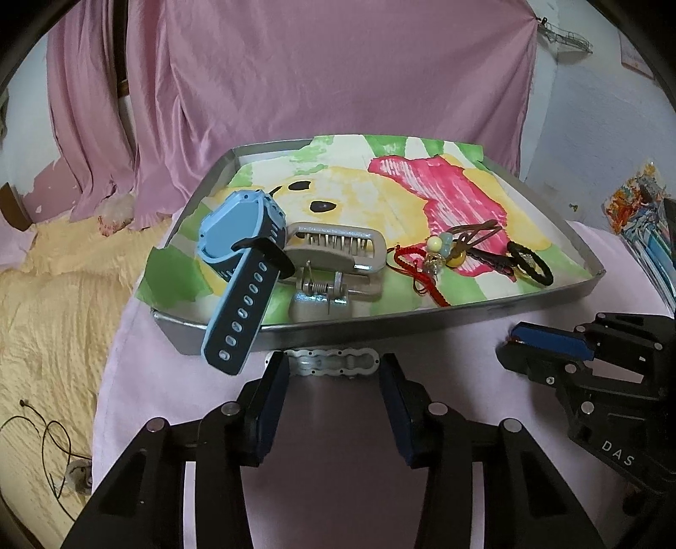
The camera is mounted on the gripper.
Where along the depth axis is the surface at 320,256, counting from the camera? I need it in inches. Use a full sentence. Looking through the camera, the surface at 320,256 is about 4.6 in away.
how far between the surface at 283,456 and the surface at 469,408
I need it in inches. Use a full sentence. The actual distance between the surface at 283,456 and the surface at 469,408 is close to 3.7 in.
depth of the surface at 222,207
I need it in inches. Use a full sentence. From where the picture was taken, the surface at 222,207 is about 5.5 in away.
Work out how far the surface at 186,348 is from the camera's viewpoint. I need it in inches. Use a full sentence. In this image, the depth of the surface at 186,348 is roughly 4.7 in.
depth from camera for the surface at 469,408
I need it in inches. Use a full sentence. The z-distance from the camera to the surface at 469,408 is 4.4 in.
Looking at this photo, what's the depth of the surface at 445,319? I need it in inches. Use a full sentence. Along the camera's viewing axis, the surface at 445,319 is 4.9 in out.
